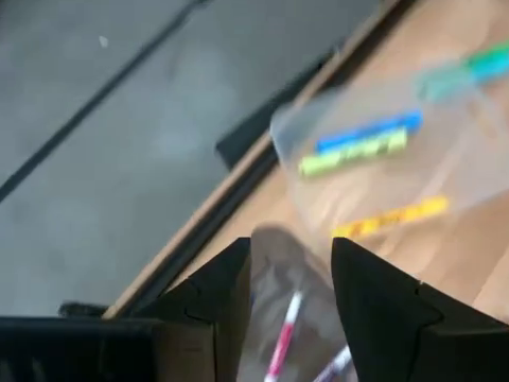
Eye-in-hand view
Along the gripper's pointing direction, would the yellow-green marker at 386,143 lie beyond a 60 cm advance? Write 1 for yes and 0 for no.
0
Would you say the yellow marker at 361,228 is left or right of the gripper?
Right, I think.
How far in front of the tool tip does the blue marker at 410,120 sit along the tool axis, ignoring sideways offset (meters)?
0.292 m ahead.
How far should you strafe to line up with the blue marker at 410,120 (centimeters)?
Estimate: 16.4 cm to the right.
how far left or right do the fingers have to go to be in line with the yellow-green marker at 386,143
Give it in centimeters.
It comes to 13.4 cm to the right.
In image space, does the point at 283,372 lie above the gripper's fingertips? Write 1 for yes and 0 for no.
0.
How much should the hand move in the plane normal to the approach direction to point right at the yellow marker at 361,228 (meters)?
It's 0.096 m to the right and 0.094 m down in the gripper's frame.
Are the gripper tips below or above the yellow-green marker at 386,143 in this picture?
In the picture, the gripper tips are below the yellow-green marker at 386,143.
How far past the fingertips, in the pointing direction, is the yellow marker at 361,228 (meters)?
It's 0.215 m.
